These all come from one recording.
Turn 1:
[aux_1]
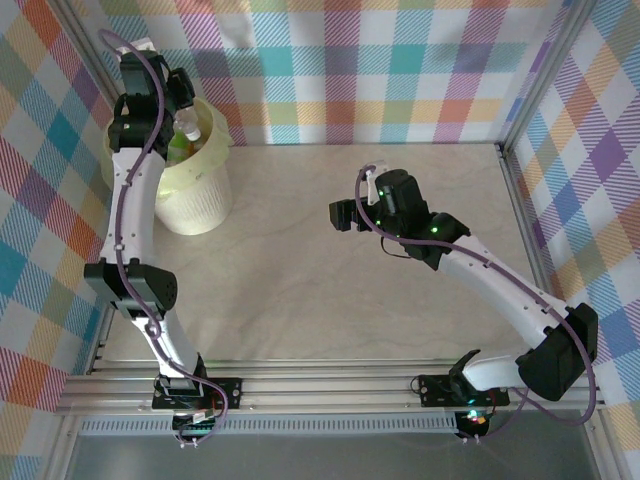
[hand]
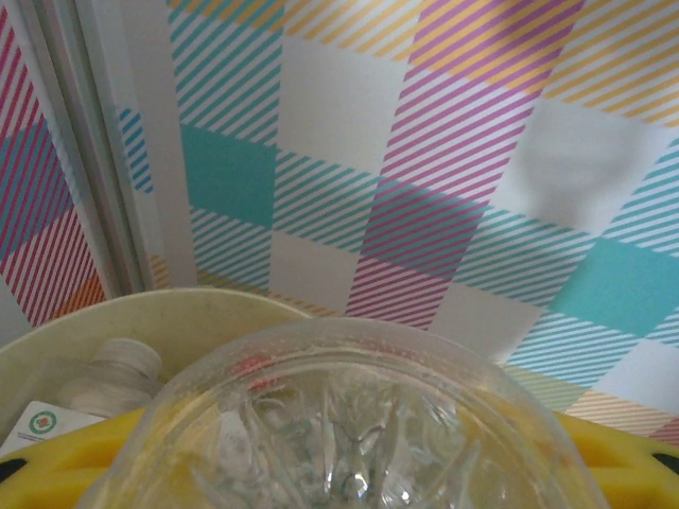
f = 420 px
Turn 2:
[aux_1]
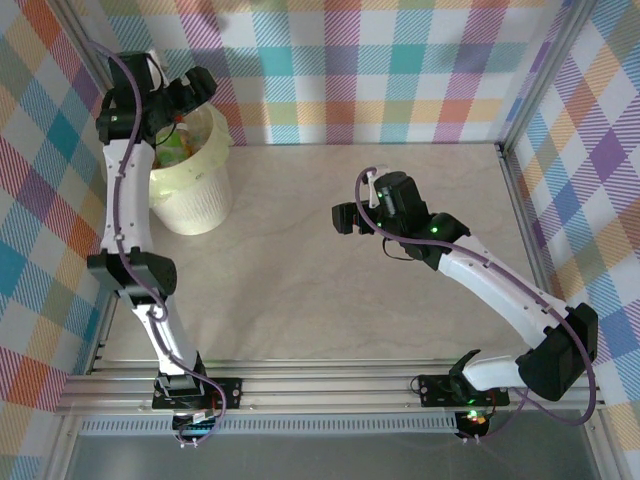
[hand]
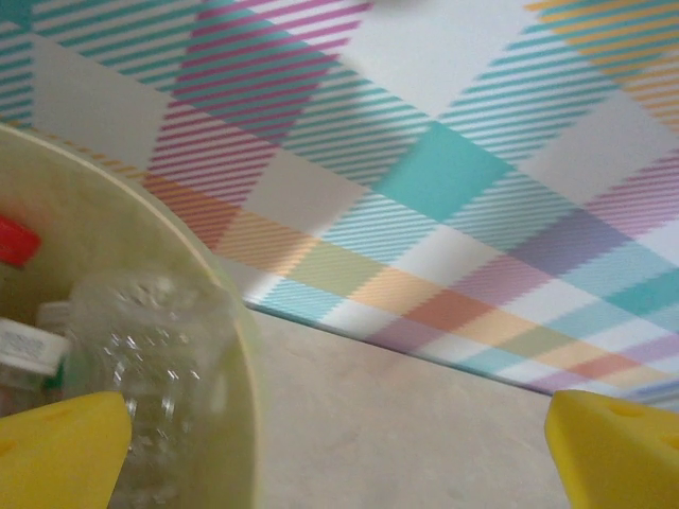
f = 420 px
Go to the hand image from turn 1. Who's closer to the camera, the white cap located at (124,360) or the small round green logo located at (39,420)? The small round green logo
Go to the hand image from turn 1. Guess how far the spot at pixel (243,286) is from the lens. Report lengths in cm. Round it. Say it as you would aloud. Forty-seven centimetres
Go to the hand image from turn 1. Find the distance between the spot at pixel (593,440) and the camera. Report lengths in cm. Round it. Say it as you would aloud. Seven centimetres
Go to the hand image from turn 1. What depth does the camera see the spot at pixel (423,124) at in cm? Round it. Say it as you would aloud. Thirty centimetres
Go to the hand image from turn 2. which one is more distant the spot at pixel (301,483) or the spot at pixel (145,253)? The spot at pixel (301,483)
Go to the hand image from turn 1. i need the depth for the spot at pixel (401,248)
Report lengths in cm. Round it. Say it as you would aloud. Thirty-seven centimetres
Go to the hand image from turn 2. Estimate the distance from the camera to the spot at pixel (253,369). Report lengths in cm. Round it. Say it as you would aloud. Eighteen centimetres
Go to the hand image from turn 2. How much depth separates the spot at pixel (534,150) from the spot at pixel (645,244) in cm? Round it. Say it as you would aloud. Nine centimetres
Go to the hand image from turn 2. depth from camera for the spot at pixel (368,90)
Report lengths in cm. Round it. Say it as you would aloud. Twenty-nine centimetres
